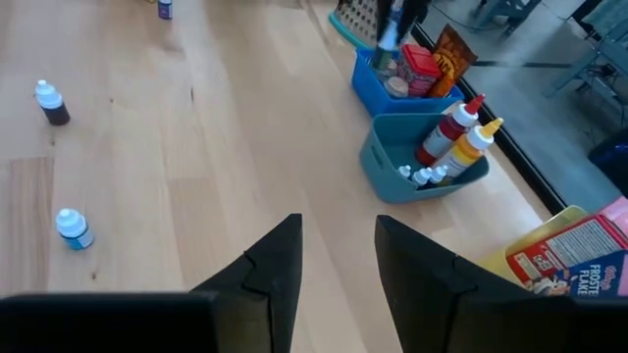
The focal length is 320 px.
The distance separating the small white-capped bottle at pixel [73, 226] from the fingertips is 232 mm.
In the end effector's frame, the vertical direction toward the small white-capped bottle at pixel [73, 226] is down.
